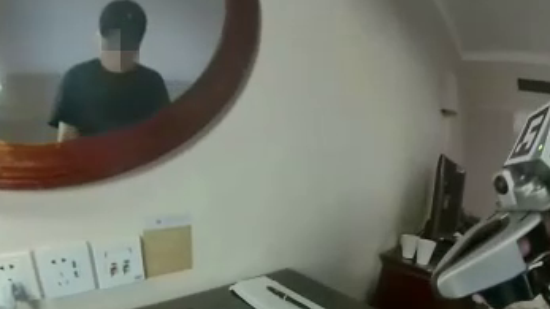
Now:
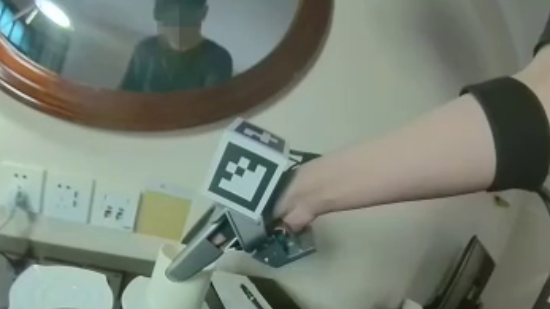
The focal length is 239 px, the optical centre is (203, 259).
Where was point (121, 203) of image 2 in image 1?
[124, 255]
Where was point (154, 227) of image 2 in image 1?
[164, 265]
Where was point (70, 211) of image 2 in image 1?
[74, 283]
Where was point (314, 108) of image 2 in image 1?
[271, 92]
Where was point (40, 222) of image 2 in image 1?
[46, 307]
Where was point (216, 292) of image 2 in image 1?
[248, 304]
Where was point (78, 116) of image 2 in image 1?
[47, 181]
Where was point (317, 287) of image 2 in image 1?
[322, 257]
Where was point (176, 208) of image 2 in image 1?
[179, 237]
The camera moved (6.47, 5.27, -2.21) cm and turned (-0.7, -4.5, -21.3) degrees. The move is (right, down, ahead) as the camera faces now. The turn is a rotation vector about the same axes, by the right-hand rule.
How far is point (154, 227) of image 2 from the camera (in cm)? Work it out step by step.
Match in image 1: (164, 265)
Lens distortion: small
Without the rotation = (164, 265) rotated by (0.7, 4.5, 21.3) degrees = (184, 251)
Disparity in x = 184 - 154 = 30 px
Pixels from centre = 184 - 203 = -19 px
Depth = (focal length × move right - pixels from centre × move ahead) / disparity = (239 × 6.47 - (-19) × (-2.21)) / 30 = (1546.33 - 41.99) / 30 = 1504.34 / 30 = 50.1 cm
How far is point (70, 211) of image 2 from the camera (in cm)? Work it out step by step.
Match in image 1: (74, 283)
Lens distortion: too large to triangulate
Depth by eye ≈ 43.2 cm
